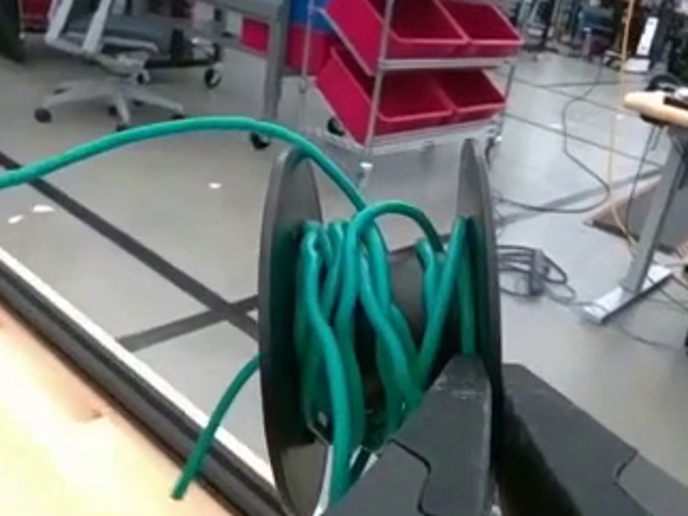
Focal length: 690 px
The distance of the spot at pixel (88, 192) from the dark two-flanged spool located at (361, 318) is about 9.0ft.
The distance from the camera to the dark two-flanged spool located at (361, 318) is 0.4ft.
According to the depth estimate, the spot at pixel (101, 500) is 1.3ft from the camera.
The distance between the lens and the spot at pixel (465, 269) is 0.4ft.
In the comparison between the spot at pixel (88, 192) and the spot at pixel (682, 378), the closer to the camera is the spot at pixel (682, 378).
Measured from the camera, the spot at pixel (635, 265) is 8.2ft away.
